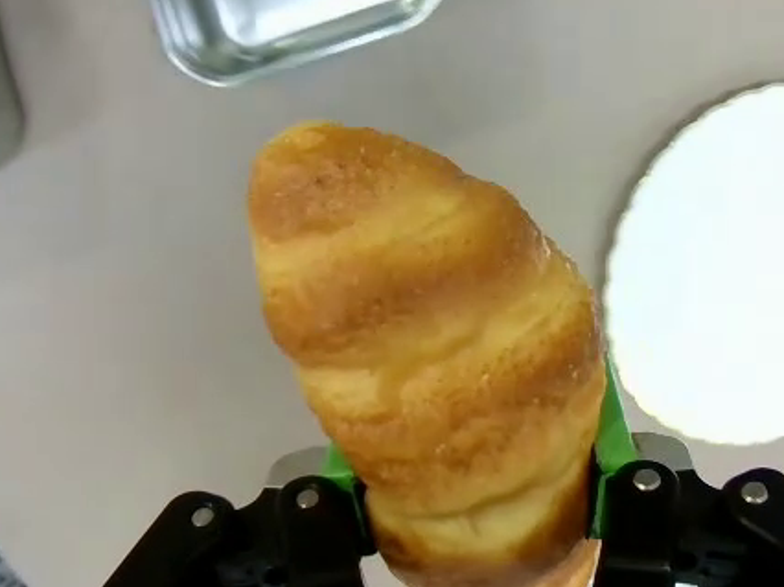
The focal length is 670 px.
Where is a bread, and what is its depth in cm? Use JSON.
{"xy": [435, 321], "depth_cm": 10.1}
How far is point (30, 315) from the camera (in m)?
0.36
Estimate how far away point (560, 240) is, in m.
0.35
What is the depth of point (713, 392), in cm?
37.0
